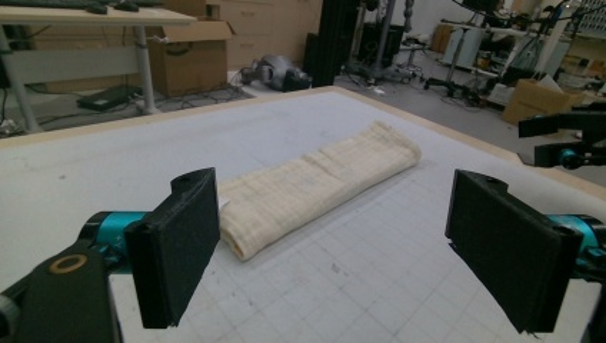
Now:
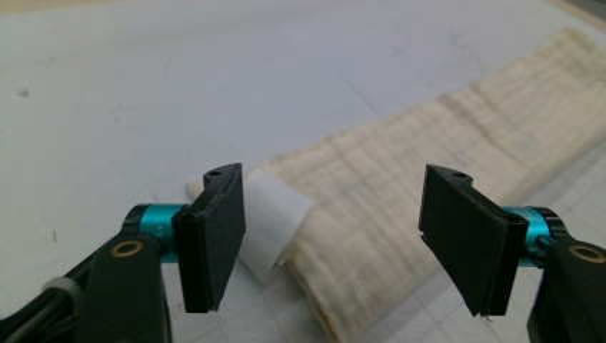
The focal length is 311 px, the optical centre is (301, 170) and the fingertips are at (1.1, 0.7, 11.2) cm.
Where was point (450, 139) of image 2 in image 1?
[306, 173]
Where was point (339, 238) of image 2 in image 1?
[242, 213]
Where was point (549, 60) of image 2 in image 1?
[367, 136]
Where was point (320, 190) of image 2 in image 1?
[234, 197]
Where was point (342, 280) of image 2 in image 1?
[243, 226]
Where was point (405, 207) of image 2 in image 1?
[278, 201]
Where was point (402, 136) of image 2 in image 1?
[279, 174]
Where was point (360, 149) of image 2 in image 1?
[256, 180]
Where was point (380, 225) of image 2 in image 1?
[264, 207]
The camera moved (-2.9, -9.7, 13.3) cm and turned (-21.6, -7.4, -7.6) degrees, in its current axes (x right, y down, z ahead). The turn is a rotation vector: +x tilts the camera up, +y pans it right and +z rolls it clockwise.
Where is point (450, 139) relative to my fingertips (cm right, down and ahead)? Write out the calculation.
In image 1: (306, 173)
Lens distortion: small
Corrected for the turn = (306, 173) rotated by (21.6, 7.4, 7.6) degrees = (356, 53)
Parallax in x = 356 - 450 = -94 px
Pixels from centre = 356 - 301 = 55 px
Depth = (focal length * move right - pixels from centre * move ahead) / parallax = (311 * (-2.9) - 55 * 13.3) / (-94) = (-901.9 - 731.5) / (-94) = -1633.4 / (-94) = 17.4 cm
Right of the camera = (x - centre x) * depth / focal length = (450 - 301) * 17.4 / 311 = 8.3 cm
Down from the camera = (y - centre y) * depth / focal length = (139 - 170) * 17.4 / 311 = -1.7 cm
From the fingertips = (right, down, depth) - fingertips = (8.3, -1.7, 17.4) - (1.1, 0.7, 11.2) = (7.2, -2.4, 6.2) cm
Would the fingertips close on that exact spot? no
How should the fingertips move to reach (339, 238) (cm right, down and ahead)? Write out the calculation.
In image 1: (242, 213)
Lens distortion: small
Corrected for the turn = (242, 213) rotated by (21.6, 7.4, 7.6) degrees = (285, 89)
Parallax in y = 89 - 238 = -149 px
Pixels from centre = 89 - 170 = -81 px
Depth = (focal length * move down - pixels from centre * move ahead) / parallax = (311 * (-9.7) - (-81) * 13.3) / (-149) = (-3016.7 - (-1077.3)) / (-149) = -1939.4 / (-149) = 13.0 cm
Right of the camera = (x - centre x) * depth / focal length = (339 - 301) * 13.0 / 311 = 1.6 cm
Down from the camera = (y - centre y) * depth / focal length = (238 - 170) * 13.0 / 311 = 2.8 cm
From the fingertips = (right, down, depth) - fingertips = (1.6, 2.8, 13.0) - (1.1, 0.7, 11.2) = (0.5, 2.1, 1.8) cm
Would the fingertips close on that exact spot? no
